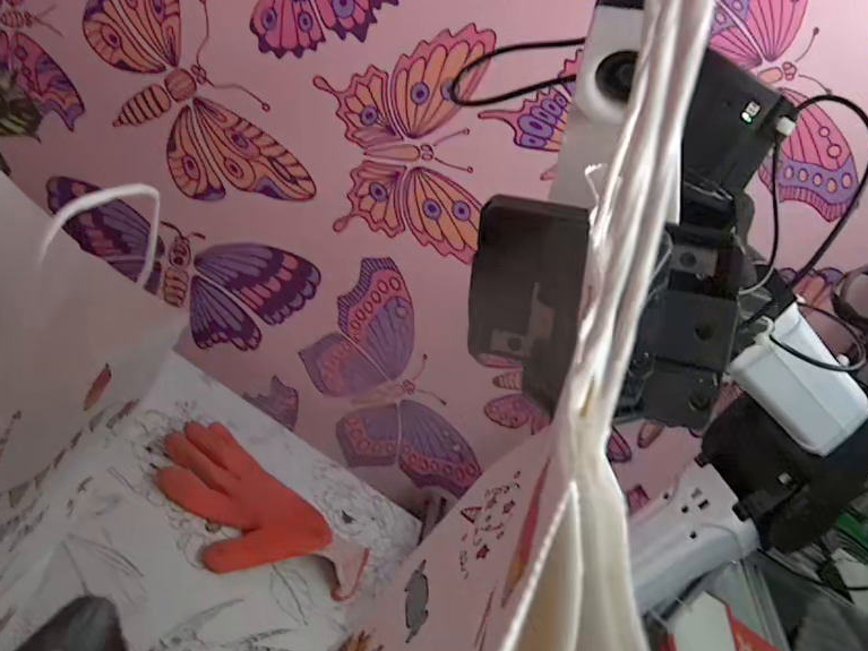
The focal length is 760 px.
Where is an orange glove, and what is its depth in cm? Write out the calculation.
Position in the image: (213, 478)
Edges: (213, 570), (285, 487)
Apparent span = √((285 − 213)² + (570 − 487)²) = 110 px
Physical span ≈ 9.6 cm
Depth = focal length × physical span ÷ apparent span = 760 × 9.6 ÷ 110 = 66.3 cm
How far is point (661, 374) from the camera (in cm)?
28.6
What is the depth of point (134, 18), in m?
0.78
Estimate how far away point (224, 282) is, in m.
0.85
